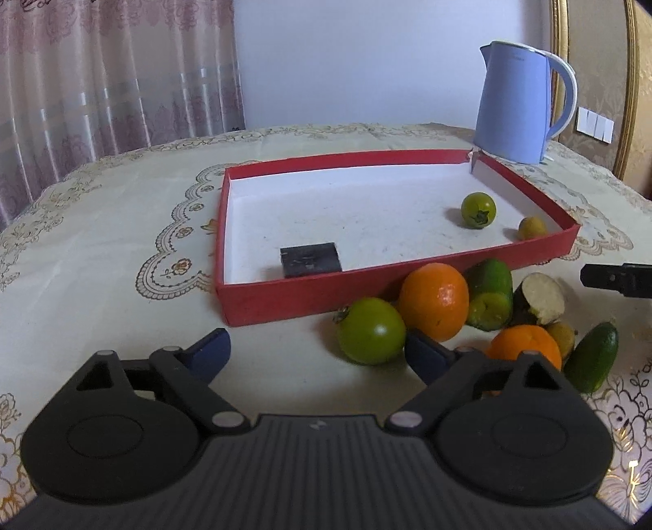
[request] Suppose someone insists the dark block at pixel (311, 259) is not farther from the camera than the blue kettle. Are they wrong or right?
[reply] right
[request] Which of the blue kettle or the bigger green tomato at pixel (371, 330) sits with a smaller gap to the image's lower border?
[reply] the bigger green tomato
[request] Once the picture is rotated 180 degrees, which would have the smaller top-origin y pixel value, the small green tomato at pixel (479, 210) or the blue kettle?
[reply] the small green tomato
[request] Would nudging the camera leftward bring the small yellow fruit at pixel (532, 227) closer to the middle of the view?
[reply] no
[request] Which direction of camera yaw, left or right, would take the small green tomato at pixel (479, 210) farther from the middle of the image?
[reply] left
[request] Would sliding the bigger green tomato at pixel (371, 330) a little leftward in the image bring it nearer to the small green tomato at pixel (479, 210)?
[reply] no
